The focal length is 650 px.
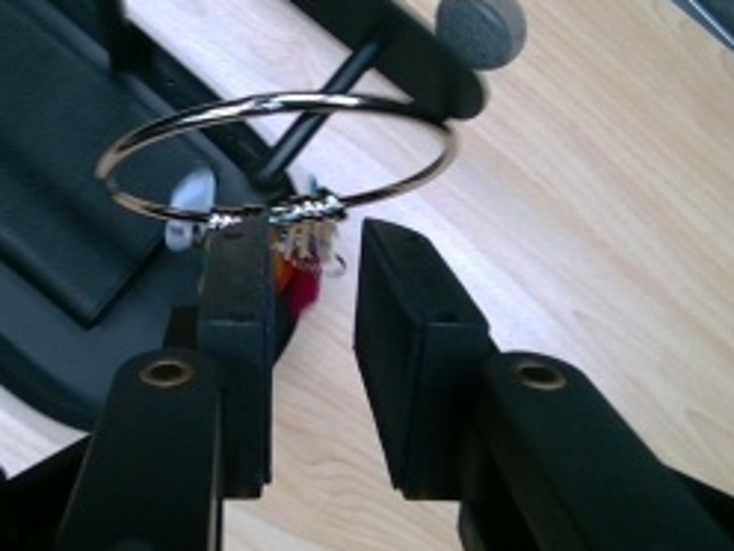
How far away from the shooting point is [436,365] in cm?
8.2

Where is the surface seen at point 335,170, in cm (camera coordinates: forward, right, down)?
(32.0, -1.6, -5.2)

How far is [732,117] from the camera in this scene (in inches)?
14.97

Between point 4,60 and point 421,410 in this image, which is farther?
point 4,60

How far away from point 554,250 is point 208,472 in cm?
31.0

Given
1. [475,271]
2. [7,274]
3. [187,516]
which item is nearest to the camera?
[187,516]

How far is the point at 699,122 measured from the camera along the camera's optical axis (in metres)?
0.375

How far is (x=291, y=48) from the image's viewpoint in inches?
12.59

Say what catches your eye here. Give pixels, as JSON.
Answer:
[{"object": "large metal key ring", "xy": [273, 155]}]

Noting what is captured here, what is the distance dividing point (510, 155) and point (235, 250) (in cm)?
27.2

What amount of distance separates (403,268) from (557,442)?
35mm

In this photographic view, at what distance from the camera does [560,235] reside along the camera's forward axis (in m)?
0.348

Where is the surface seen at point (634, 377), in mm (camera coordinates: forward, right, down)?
(351, 132, 51)

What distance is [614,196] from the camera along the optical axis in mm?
357

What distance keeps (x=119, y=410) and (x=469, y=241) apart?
283mm

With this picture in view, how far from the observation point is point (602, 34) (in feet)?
1.197

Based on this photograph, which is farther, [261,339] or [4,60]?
[4,60]

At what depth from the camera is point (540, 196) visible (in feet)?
1.138
